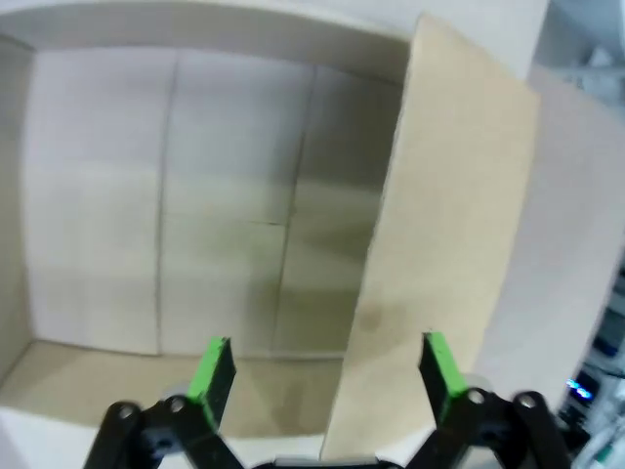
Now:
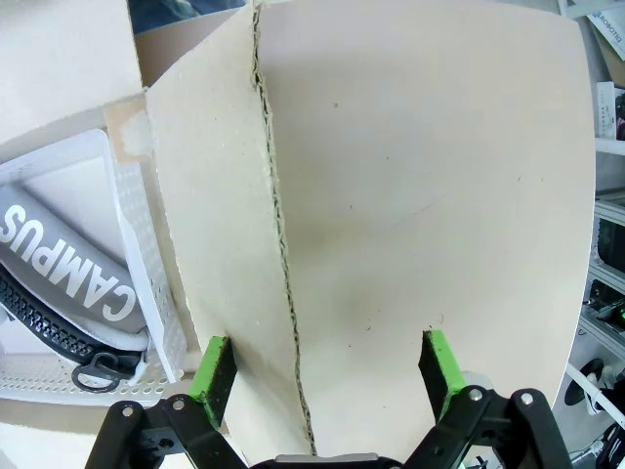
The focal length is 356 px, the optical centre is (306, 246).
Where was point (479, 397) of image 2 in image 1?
on the gripper
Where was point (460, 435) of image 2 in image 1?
on the gripper
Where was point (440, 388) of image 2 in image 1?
on the gripper
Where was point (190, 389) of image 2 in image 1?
on the gripper
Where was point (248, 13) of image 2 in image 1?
moved
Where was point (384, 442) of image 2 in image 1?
hidden
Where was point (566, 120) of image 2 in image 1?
out of view
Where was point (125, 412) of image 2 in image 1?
on the gripper
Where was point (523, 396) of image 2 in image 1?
on the gripper
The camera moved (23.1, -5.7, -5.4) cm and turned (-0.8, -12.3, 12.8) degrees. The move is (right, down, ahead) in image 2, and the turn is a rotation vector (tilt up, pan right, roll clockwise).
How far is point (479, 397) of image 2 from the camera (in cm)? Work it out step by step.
Same point in image 1: it moves with the camera, so can't triangulate
Depth by eye ≈ 8.9 cm
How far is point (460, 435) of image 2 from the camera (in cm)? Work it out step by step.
Same point in image 1: it moves with the camera, so can't triangulate
Depth by eye ≈ 7.6 cm
